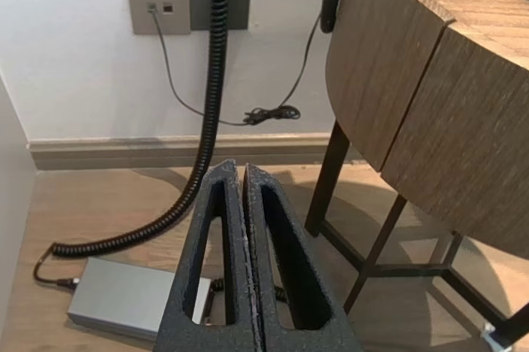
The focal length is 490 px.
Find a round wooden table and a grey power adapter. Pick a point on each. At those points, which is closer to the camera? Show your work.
Round wooden table: pixel (507, 142), depth ≈ 32.3 cm
Grey power adapter: pixel (123, 298), depth ≈ 79.4 cm
Comparison: 32.3 < 79.4
Answer: round wooden table
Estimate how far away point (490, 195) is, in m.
0.36
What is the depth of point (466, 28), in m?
0.31
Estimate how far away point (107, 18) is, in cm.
73.1
